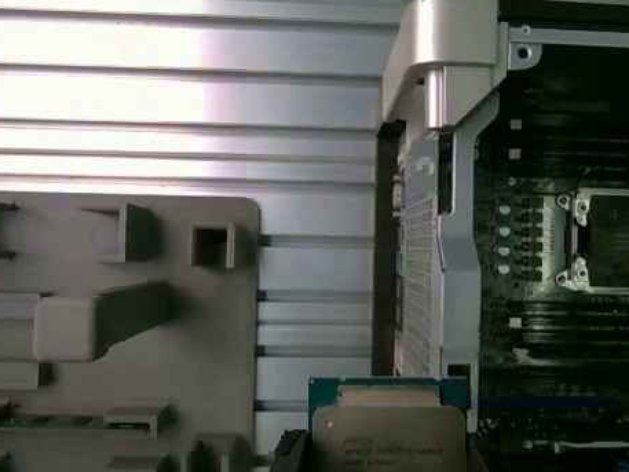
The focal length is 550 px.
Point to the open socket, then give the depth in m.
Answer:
[628, 238], 0.373 m

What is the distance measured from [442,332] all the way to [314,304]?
0.179 m

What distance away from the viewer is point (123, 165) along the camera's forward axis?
15.92 inches

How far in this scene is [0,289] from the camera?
1.299 ft

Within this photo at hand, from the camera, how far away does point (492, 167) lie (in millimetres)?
378

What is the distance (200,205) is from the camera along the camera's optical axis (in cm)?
39.6

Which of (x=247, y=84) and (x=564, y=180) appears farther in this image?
(x=247, y=84)

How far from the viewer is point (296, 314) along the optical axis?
39.8cm

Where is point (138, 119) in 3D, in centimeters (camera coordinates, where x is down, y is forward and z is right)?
(-8.5, 40.5, -12.7)

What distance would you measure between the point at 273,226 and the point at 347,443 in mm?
261

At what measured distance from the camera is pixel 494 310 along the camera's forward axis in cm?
37.5

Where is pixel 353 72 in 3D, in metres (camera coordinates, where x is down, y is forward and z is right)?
(-0.120, 0.401, 0.029)

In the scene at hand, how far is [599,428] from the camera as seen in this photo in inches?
12.64

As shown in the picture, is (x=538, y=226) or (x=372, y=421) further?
(x=538, y=226)

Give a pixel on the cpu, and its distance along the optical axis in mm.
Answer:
[387,471], 148 mm

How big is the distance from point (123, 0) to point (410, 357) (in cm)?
32.5

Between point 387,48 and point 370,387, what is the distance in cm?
30.8

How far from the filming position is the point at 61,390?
0.394 meters
